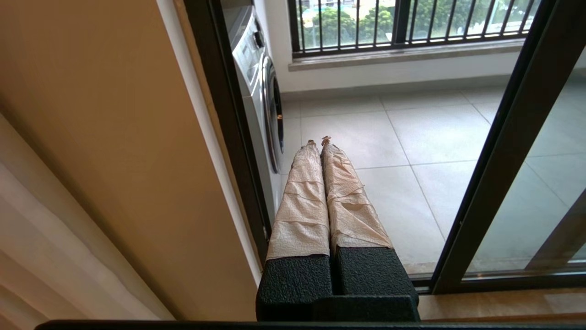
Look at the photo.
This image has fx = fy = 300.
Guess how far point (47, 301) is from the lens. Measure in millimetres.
It's 328mm away.
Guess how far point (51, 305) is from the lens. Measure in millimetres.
It's 333mm away.
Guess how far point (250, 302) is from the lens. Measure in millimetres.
It's 680mm away.
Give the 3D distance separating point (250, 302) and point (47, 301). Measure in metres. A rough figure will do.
I'd say 0.42m.
